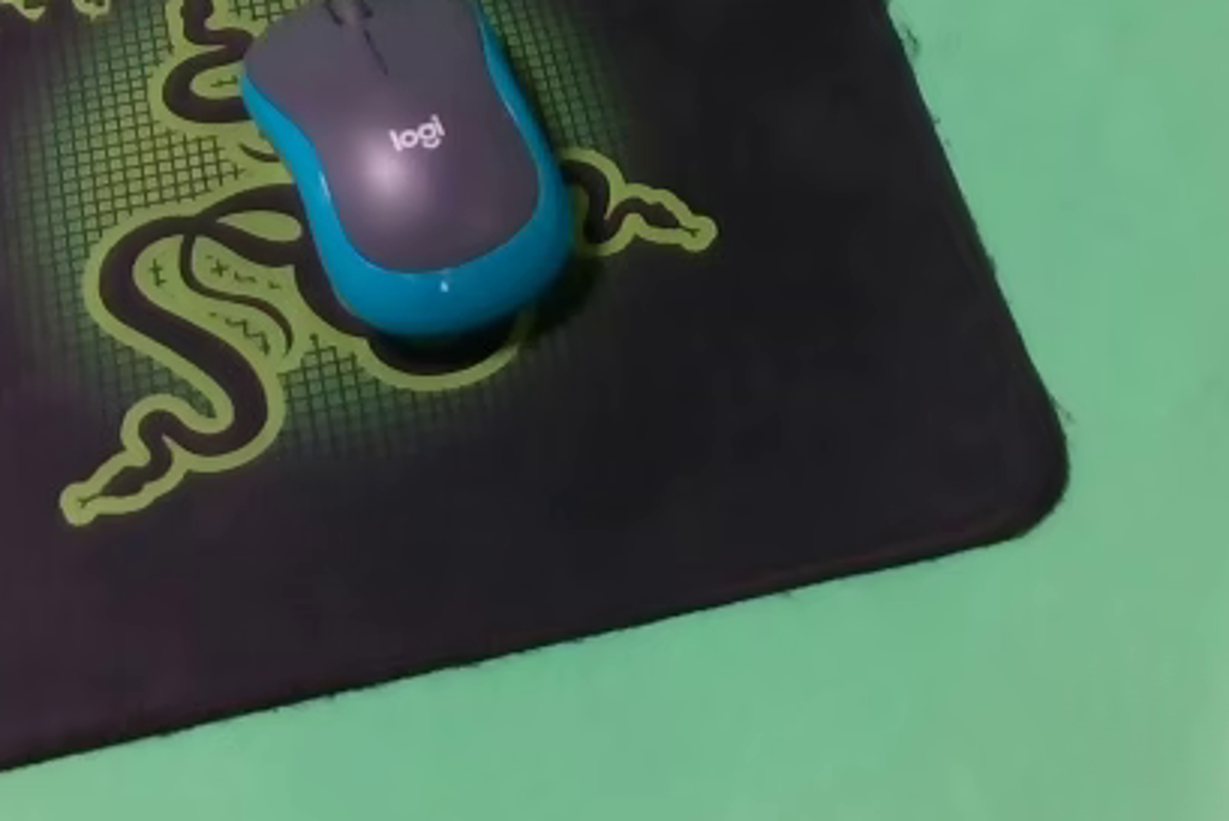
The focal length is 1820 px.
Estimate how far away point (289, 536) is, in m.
0.359
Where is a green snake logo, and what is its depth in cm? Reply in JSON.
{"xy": [205, 281], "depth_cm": 39.1}
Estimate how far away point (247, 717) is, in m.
0.343
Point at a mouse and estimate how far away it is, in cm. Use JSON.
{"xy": [386, 100], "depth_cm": 37.0}
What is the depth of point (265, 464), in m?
0.368
